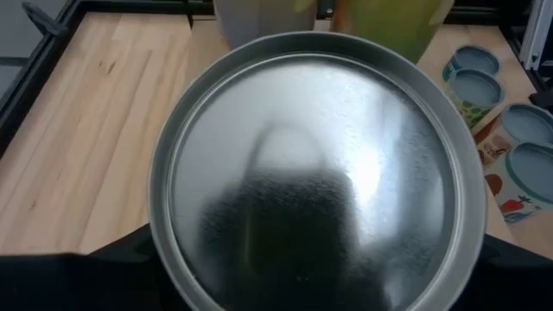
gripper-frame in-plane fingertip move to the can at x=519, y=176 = 0.210 m to the right / 0.047 m down.
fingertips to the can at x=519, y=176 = 0.255 m.
